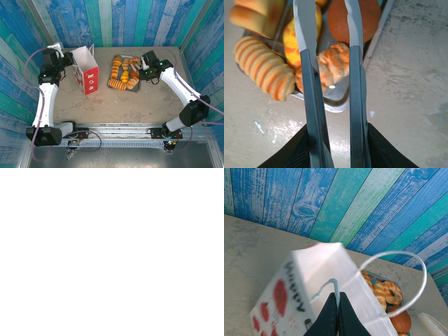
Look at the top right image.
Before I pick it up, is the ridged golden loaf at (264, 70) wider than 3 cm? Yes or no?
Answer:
yes
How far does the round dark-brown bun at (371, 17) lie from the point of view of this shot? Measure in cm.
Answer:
22 cm
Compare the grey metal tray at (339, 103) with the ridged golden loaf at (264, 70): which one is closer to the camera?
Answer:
the ridged golden loaf
